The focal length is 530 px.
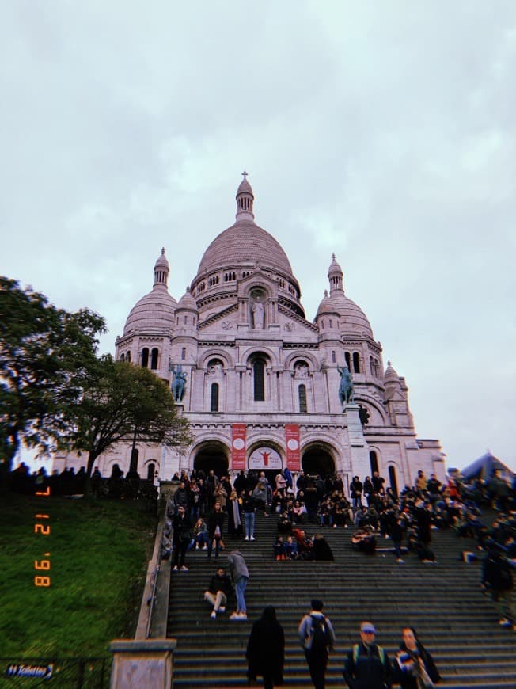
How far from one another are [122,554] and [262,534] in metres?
5.16

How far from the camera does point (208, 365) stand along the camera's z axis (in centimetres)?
3822

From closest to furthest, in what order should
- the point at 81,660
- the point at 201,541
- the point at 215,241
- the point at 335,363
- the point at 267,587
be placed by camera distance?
the point at 81,660, the point at 267,587, the point at 201,541, the point at 335,363, the point at 215,241

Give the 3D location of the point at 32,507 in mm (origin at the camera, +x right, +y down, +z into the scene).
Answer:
(-8068, 5827, 18812)

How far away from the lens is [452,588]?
1430cm

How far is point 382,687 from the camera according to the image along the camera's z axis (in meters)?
6.70

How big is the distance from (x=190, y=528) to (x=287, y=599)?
3.76 meters

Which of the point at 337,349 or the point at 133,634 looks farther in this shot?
the point at 337,349

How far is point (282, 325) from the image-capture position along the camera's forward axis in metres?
40.6

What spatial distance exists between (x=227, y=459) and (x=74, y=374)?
16.8 metres

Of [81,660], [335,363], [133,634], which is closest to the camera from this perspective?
[81,660]

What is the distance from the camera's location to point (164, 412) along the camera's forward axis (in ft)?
83.2

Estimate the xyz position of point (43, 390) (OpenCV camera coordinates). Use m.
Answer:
(-7.71, 1.66, 18.83)

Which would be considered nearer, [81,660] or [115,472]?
[81,660]

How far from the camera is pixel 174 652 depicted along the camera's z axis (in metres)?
10.5

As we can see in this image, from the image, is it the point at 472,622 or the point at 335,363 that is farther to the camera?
the point at 335,363

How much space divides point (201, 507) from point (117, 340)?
35502 mm

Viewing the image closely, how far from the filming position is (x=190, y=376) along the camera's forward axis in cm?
3669

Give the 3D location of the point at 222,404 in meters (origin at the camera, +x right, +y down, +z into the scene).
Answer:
(-2.47, 4.19, 36.81)

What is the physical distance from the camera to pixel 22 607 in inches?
462

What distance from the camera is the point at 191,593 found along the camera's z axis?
12.8 metres

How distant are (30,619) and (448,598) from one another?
1015 cm

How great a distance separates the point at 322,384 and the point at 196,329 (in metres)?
10.2
